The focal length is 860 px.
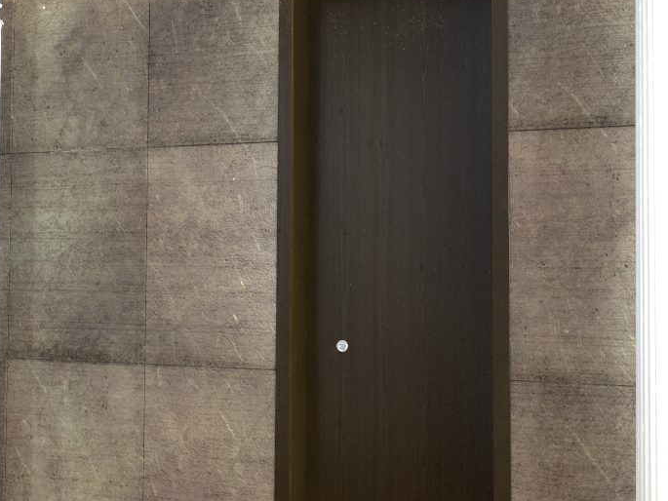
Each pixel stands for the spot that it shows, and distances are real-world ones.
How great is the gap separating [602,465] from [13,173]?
298cm

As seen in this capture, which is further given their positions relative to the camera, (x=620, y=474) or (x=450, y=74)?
(x=450, y=74)

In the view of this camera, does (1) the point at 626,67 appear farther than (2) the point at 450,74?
No

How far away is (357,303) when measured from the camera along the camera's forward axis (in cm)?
393

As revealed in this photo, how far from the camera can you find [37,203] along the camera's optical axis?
414cm

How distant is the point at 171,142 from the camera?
3.95 m

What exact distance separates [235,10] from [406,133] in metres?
0.95

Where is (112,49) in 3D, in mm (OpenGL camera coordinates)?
(-1051, 956, -4043)

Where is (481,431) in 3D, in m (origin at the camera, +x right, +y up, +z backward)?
(0.63, -0.78, -3.76)

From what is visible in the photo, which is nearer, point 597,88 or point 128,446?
point 597,88

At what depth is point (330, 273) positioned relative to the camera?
3.97 meters

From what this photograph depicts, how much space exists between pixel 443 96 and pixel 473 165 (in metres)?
0.33

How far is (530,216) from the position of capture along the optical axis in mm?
3501

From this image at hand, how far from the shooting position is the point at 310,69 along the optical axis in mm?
4020

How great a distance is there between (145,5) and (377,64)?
1.13m

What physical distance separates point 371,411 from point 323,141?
1247mm

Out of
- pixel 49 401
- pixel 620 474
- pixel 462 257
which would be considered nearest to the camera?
pixel 620 474

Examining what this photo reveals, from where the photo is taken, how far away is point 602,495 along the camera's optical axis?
134 inches

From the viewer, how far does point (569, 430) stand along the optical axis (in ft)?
11.3

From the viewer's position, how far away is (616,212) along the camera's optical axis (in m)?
3.41

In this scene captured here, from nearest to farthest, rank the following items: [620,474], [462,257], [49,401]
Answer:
[620,474] → [462,257] → [49,401]

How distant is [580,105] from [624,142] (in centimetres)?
22

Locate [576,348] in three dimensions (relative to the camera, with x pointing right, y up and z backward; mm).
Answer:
(946, -382, -3442)
